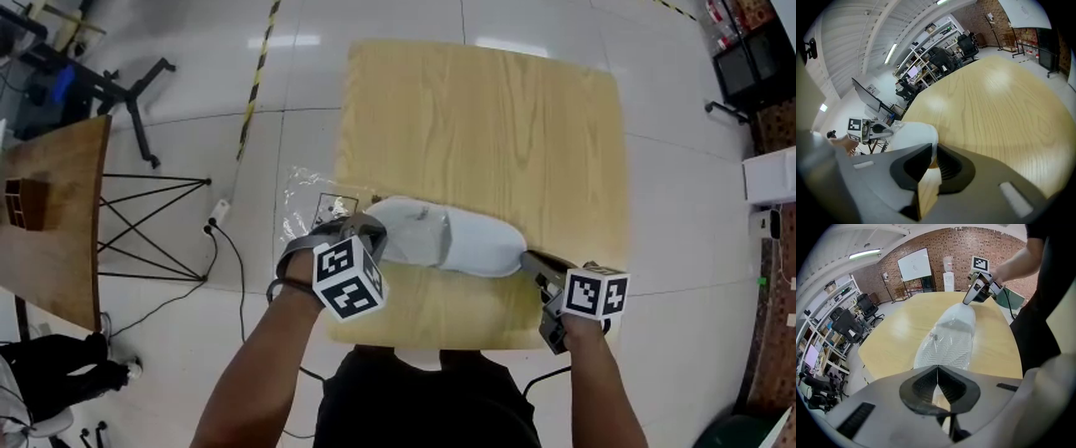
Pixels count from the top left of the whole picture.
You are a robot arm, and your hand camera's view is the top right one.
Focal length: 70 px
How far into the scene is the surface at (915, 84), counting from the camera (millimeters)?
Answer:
~2375 millimeters
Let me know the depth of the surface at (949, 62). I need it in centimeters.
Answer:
~144.8 centimeters
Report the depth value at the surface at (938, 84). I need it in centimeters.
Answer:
~38.6 centimeters
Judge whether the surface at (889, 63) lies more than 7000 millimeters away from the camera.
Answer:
no
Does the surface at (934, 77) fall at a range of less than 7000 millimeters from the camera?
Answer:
yes
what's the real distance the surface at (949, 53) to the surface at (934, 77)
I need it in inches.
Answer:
~62.9 inches
